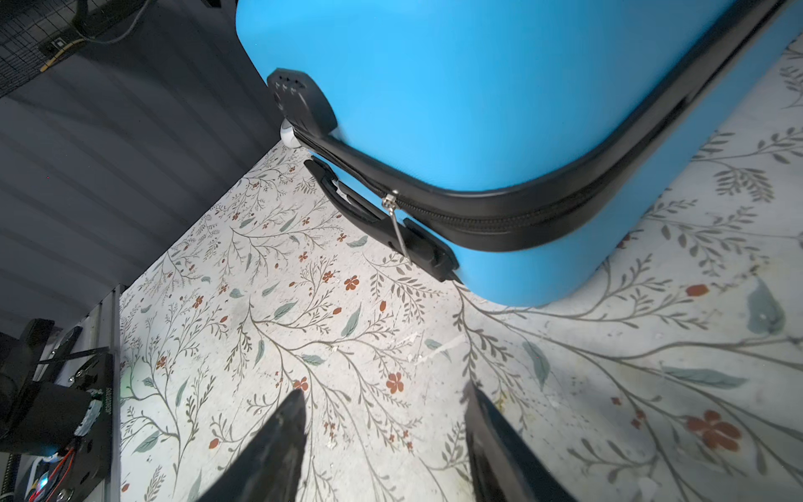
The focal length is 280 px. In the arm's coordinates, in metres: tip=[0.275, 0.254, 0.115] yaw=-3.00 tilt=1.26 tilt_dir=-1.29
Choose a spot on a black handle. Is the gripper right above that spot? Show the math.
Black handle: pixel (430, 255)
Where the gripper would land: (457, 457)
Error right in the image ≈ 0.018 m, after correcting for the viewing angle (in raw pixels, the point is left of the landing spot)
Error up in the image ≈ 0.072 m
Image right, in the arm's axes = (cos(yaw), sin(yaw)) = (cos(-3.00), sin(-3.00)) = (-0.990, -0.141)
Image up, in the arm's axes = (-sin(yaw), cos(yaw)) = (0.141, -0.990)
Move = error right · image right + error up · image up = 0.018 · (-0.990, -0.141) + 0.072 · (0.141, -0.990) = (-0.008, -0.074) m
Target = tip + move = (0.275, 0.254) + (-0.008, -0.074) = (0.267, 0.180) m
Distance to move = √((-0.008)² + (-0.074)²) = 0.074 m
Lined up (within 0.02 m)? 0.074 ≥ 0.02, so no
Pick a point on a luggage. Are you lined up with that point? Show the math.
Luggage: pixel (500, 128)
Where the gripper would land: (457, 457)
Error right in the image ≈ 0.058 m
Error up in the image ≈ 0.054 m
Image right, in the arm's axes = (cos(yaw), sin(yaw)) = (cos(-3.00), sin(-3.00)) = (-0.990, -0.141)
Image up, in the arm's axes = (-sin(yaw), cos(yaw)) = (0.141, -0.990)
Move = error right · image right + error up · image up = 0.058 · (-0.990, -0.141) + 0.054 · (0.141, -0.990) = (-0.050, -0.062) m
Target = tip + move = (0.275, 0.254) + (-0.050, -0.062) = (0.225, 0.192) m
Distance to move = √((-0.050)² + (-0.062)²) = 0.080 m
Lined up (within 0.02 m)? 0.080 ≥ 0.02, so no
